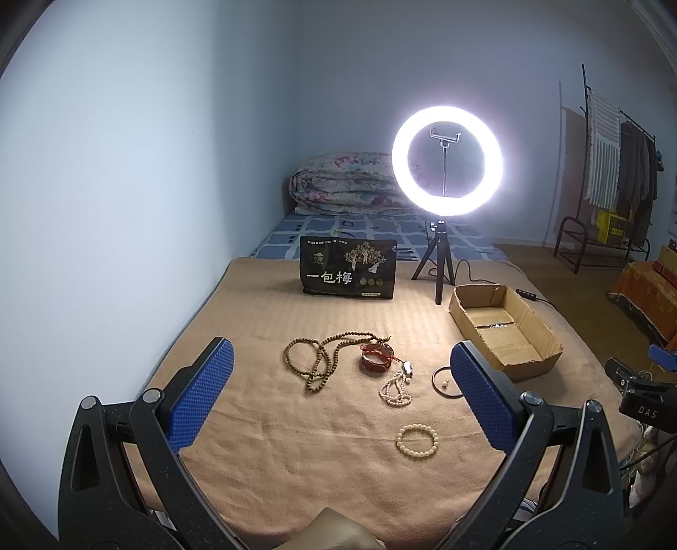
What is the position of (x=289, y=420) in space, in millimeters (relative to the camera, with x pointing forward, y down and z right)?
(339, 231, -76)

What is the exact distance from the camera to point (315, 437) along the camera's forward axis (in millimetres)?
314

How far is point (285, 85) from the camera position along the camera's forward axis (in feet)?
3.80

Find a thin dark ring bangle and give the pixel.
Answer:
(444,381)

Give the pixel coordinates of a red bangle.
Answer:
[377,358]

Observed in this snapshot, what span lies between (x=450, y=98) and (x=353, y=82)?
68.4 cm

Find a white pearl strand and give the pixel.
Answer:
[396, 391]

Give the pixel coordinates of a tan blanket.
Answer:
(262,457)

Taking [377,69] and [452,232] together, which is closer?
[452,232]

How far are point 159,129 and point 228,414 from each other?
0.55 meters

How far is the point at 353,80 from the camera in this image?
4.642 ft

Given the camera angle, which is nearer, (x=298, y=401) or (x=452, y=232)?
(x=298, y=401)

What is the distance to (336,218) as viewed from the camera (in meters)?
1.30

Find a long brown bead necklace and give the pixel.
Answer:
(322,364)

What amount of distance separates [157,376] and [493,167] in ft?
2.73

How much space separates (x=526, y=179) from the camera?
5.353 feet

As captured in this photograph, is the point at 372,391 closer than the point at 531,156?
Yes

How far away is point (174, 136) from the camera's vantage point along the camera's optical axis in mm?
437

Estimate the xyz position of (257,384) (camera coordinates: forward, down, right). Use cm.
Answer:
(39.6, 19.9, -14.0)

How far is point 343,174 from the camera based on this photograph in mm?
1273

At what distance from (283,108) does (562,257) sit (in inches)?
93.20

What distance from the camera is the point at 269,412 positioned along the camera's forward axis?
1.145 feet

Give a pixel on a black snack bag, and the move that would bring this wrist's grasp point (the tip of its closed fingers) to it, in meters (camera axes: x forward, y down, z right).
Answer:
(348, 273), offset (0.502, -0.020, 0.021)
